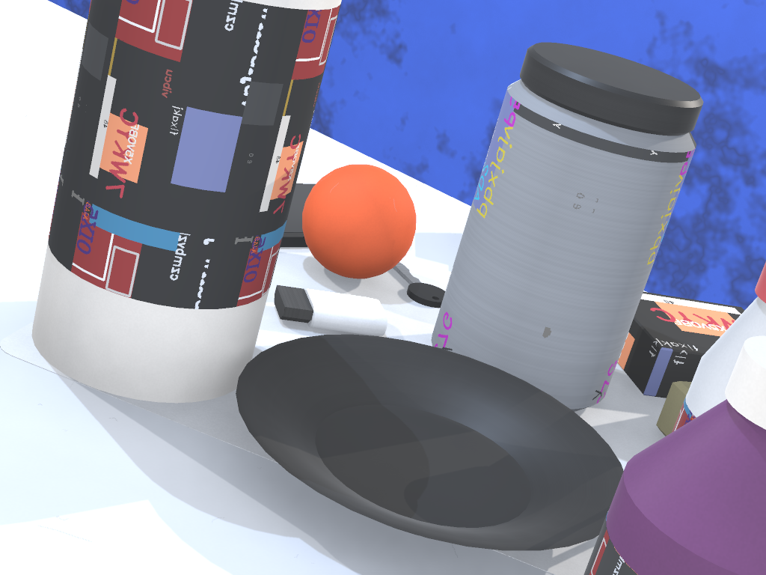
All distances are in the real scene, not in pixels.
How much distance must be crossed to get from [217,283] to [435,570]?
0.431 ft

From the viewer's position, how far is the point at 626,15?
3.565 ft

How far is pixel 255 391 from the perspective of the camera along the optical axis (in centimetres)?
49.4

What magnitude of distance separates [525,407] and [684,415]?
0.13 metres

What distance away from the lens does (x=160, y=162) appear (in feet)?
1.52

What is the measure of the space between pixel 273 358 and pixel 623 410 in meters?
0.18

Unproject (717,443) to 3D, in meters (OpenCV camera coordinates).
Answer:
(0.079, 0.037, 0.315)

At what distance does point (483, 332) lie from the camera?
1.865 feet

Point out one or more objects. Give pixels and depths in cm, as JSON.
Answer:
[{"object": "ball", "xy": [359, 221], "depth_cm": 63.2}, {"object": "key", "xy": [420, 289], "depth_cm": 66.9}]

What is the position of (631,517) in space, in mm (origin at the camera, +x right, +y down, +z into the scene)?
(60, 56, 321)

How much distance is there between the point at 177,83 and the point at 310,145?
40.6cm

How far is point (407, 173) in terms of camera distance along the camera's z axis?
1241mm

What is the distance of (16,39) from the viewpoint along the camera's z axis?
2.971 ft

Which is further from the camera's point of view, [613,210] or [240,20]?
[613,210]

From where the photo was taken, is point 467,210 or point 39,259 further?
point 467,210

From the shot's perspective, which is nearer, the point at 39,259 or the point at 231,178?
the point at 231,178

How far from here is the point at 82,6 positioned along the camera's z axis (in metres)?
1.46

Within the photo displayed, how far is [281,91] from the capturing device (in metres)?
0.47
